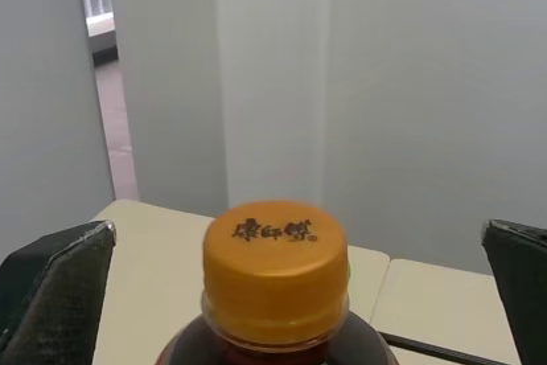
Query: how far away is the cap near (275, 253) from the camera in this shot
I need it in cm.
Result: roughly 8.1cm
Query: The cap near (275, 253): how wide, in cm?
Result: roughly 2.4cm
